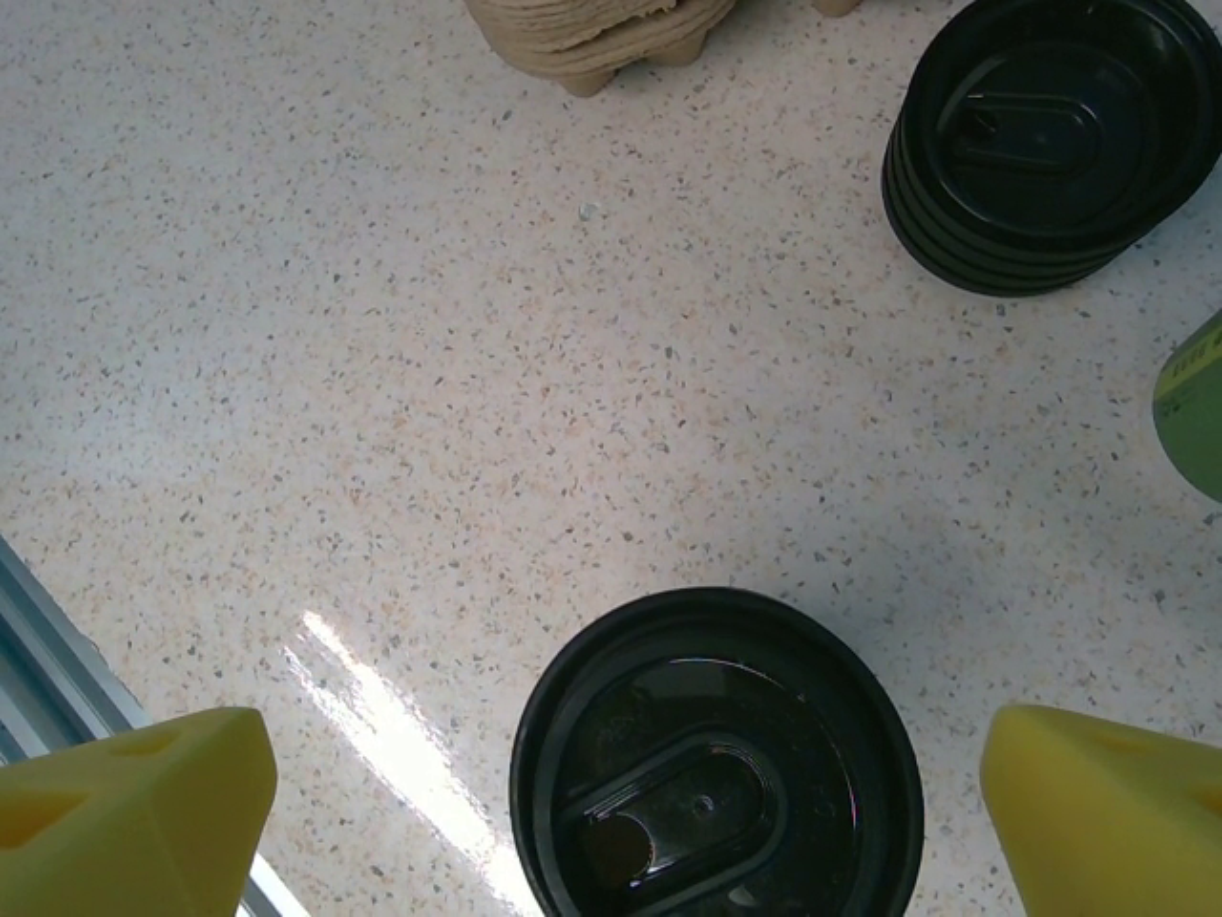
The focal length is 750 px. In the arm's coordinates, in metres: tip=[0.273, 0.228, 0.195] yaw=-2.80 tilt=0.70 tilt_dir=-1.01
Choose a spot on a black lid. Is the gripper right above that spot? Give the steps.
Black lid: at (715, 763)
Going straight down, the gripper lands at: (678, 700)
Gap right in the image ≈ 0.007 m
Gap up in the image ≈ -0.012 m
Image right, in the arm's axes = (cos(yaw), sin(yaw)) = (cos(-2.80), sin(-2.80)) = (-0.942, -0.335)
Image up, in the arm's axes = (-sin(yaw), cos(yaw)) = (0.335, -0.942)
Move = gap right × image right + gap up × image up = 0.007 × (-0.942, -0.335) + (-0.012) × (0.335, -0.942) = (-0.011, 0.009) m
Target = tip + move = (0.273, 0.228) + (-0.011, 0.009) = (0.262, 0.237) m
Length of the move = √((-0.011)² + 0.009²) = 0.014 m
Lined up (within 0.02 m)? 0.014 < 0.02, so yes
